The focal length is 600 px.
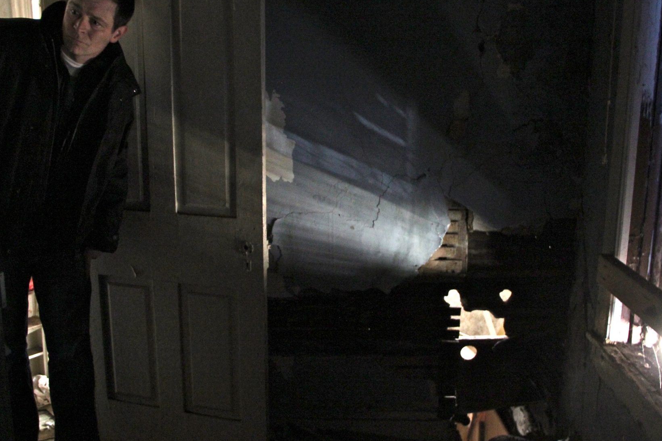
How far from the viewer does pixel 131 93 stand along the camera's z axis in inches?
79.8

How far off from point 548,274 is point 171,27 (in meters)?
1.78

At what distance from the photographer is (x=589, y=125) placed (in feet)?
7.67

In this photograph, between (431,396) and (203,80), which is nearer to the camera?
(203,80)

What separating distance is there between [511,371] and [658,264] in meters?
0.90

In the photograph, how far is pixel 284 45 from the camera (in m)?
2.33

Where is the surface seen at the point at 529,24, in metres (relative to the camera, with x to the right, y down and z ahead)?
(0.77, -0.76, 2.31)

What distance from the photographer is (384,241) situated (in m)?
2.47

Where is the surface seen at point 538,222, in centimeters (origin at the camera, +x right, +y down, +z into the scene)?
(86, 1, 246)

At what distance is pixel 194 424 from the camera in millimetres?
2367

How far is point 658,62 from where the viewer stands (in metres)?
1.87

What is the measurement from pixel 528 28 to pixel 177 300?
1.71 m

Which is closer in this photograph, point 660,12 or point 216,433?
point 660,12

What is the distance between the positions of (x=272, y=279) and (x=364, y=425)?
0.78 metres

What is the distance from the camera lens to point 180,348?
91.4 inches

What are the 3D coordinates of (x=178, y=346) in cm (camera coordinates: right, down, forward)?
(-60, 49, 232)

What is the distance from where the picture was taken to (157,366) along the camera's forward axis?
236cm

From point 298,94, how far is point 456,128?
643 mm

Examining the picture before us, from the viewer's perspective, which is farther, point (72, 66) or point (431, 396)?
point (431, 396)

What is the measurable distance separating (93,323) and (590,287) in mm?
1939

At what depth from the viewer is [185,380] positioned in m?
2.36
